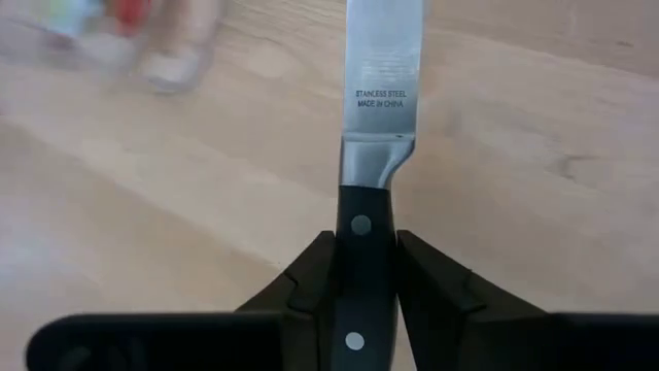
Q1. How far into the scene is the spot at (34,20), counting from the camera? Use centimetres. Round it.
A1. 25

Q2. i need the depth for the steel knife seen at (376,71)
Use centimetres. Round it.
A2. 10

Q3. What distance separates the spot at (389,15) from the camera? Use centimetres. Round it.
A3. 10

Q4. Straight-line distance, the spot at (525,18) to the steel knife seen at (376,71)? Use centimetres. Round it.
A4. 9

Q5. Do you think the spot at (230,250) or the spot at (353,137) is closer to the camera?
A5. spot at (353,137)

